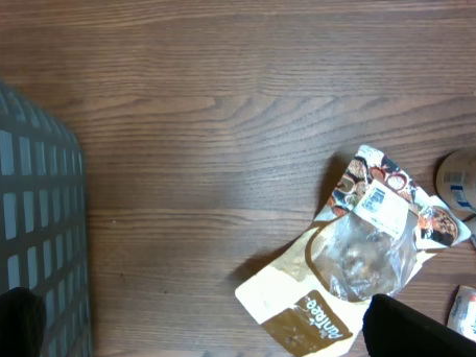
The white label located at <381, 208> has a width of 4.8 cm.
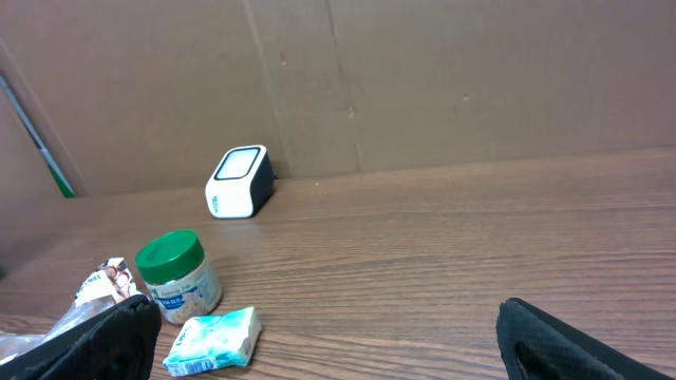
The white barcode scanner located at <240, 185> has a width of 11.7 cm.
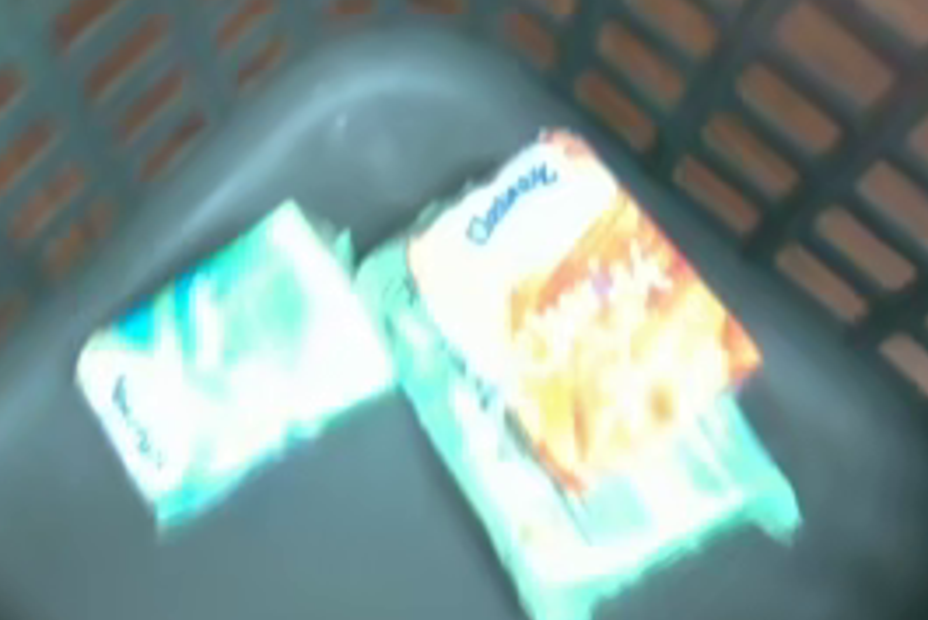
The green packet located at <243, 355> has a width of 5.1 cm.
